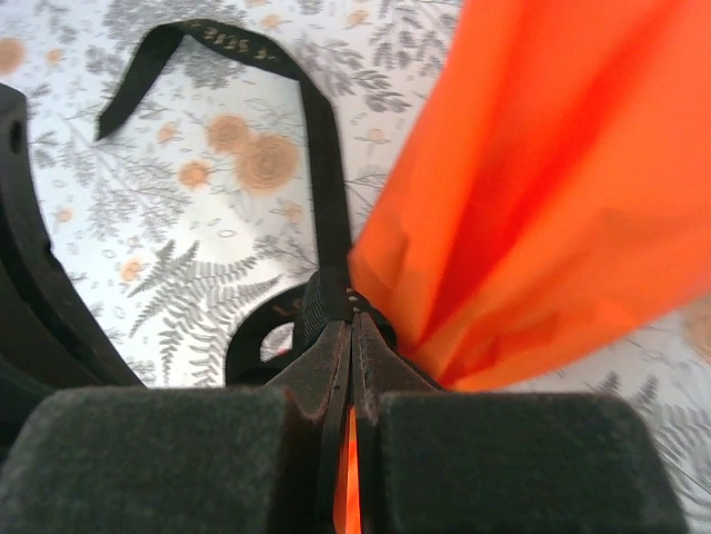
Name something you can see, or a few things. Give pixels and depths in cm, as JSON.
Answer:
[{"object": "ribbon", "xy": [324, 167], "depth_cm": 29.7}, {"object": "paper", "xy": [544, 189], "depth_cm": 19.7}]

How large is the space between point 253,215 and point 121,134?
137 mm

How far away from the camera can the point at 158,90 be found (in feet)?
1.12

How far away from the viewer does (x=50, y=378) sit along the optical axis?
0.10m

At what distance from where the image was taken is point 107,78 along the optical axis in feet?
1.17

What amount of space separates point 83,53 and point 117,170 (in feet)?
0.41

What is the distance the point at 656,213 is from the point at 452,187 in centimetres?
8.4

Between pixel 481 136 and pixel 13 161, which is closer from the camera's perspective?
pixel 13 161

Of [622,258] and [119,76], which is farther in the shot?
[119,76]

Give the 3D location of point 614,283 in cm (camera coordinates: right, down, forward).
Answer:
(11.3, 0.8, 19.1)

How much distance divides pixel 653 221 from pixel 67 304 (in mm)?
214

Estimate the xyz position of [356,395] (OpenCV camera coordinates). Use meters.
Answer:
(0.000, 0.024, 0.080)

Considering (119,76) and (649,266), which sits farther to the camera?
(119,76)

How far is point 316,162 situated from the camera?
0.30 m

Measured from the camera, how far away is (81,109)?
352 mm

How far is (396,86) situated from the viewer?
304mm

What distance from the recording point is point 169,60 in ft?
1.14

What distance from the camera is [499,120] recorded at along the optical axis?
20.9cm
